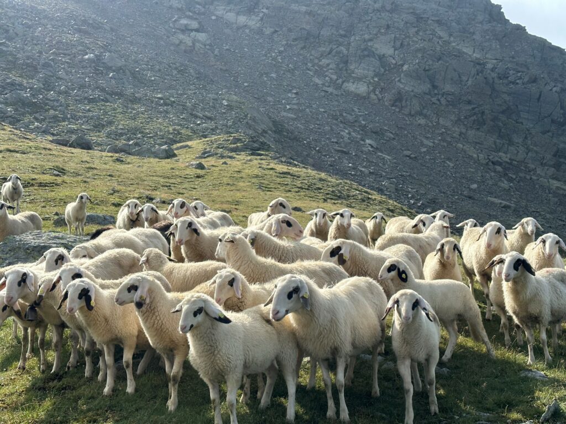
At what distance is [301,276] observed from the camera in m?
8.77

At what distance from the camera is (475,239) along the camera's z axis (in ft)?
49.8

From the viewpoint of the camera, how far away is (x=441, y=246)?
12.7 m

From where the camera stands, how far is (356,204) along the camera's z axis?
136 ft

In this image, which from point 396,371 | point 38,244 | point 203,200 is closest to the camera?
point 396,371

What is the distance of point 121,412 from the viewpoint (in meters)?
8.38

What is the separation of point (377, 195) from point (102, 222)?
99.5 ft

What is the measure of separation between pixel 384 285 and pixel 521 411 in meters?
3.80

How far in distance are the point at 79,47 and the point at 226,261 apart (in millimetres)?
76893

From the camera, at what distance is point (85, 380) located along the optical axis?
31.6 ft

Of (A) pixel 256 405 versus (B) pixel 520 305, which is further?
(B) pixel 520 305

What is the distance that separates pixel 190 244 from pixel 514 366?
8.17 meters

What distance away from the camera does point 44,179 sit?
3247 cm

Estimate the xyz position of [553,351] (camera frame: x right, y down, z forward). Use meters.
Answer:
(5.45, 2.83, 10.43)

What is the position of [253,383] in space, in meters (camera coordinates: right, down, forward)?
(-0.57, 3.36, 10.10)

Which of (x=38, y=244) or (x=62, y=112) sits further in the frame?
(x=62, y=112)

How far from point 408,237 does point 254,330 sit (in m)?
8.58

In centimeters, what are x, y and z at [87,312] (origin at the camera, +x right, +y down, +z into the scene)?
(-351, 180, 926)

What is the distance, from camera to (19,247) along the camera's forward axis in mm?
14711

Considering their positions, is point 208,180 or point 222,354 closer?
point 222,354

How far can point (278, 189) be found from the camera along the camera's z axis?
4022 centimetres

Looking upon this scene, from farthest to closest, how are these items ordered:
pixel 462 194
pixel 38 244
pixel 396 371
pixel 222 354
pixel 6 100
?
pixel 462 194, pixel 6 100, pixel 38 244, pixel 396 371, pixel 222 354

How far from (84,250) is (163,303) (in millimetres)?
5148
